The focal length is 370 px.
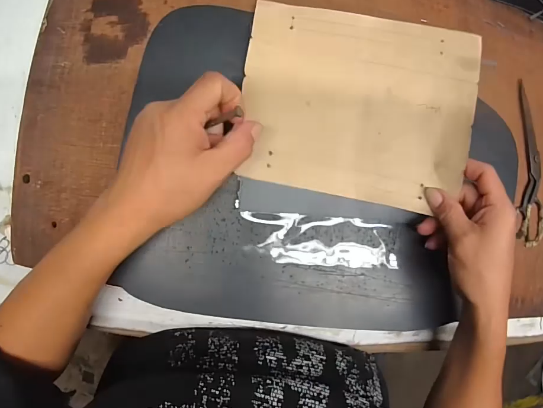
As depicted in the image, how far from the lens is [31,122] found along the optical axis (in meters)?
0.299

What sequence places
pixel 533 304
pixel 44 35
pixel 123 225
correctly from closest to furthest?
pixel 123 225 → pixel 44 35 → pixel 533 304

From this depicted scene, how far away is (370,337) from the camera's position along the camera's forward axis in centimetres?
36.5

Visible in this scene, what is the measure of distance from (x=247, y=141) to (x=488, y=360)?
288mm

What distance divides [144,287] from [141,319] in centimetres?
5.1

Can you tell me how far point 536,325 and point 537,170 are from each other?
0.685ft

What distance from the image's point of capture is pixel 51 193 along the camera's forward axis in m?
0.308

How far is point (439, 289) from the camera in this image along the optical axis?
1.152ft

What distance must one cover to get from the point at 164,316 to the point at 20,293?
14.8cm

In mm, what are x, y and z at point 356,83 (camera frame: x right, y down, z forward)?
(77, -110, 313)

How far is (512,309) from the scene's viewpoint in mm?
364

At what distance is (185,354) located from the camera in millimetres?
292

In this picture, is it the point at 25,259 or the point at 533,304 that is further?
the point at 533,304

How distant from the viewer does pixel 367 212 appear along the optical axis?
33.5 centimetres

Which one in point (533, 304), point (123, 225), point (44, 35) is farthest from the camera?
point (533, 304)

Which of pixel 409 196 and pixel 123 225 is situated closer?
pixel 123 225

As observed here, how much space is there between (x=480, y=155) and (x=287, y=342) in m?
0.302

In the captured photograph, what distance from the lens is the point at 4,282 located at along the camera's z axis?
32.5 centimetres

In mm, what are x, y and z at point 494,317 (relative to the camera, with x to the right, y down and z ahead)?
(192, 92, 257)

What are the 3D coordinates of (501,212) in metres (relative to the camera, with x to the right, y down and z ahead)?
(0.187, 0.004, 0.254)

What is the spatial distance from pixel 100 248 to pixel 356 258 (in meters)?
0.222

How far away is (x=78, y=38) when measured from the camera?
0.300 meters
